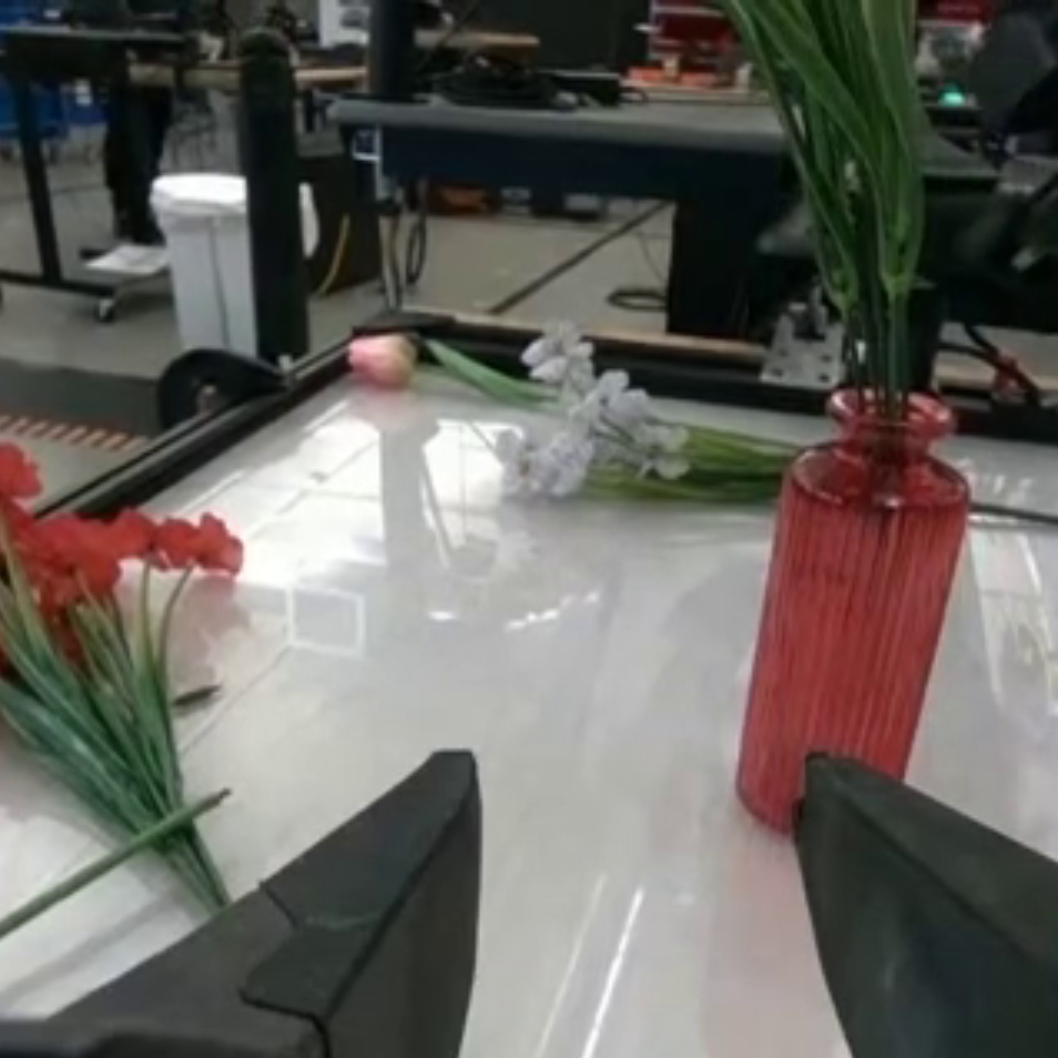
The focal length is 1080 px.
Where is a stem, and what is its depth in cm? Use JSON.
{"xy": [181, 820], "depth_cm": 31.6}
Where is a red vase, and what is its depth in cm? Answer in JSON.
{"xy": [876, 500], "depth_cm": 29.9}
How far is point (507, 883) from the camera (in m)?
0.323
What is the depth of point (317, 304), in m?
3.465
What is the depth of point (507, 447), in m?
0.621
